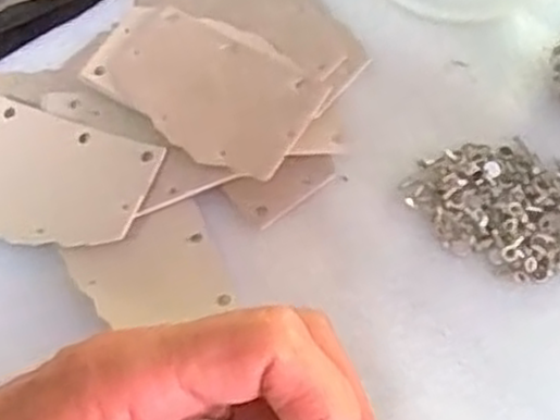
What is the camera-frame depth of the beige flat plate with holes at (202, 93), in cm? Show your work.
Edges: (121, 20), (292, 148)
Real size across the view ≈ 9.0 cm
Apparent size = √((292 - 121)² + (148 - 20)²) = 214 px
Focal length ≈ 830 px
Distance from the camera = focal length × real size / apparent size = 830 × 9.0 / 214 = 34.9 cm
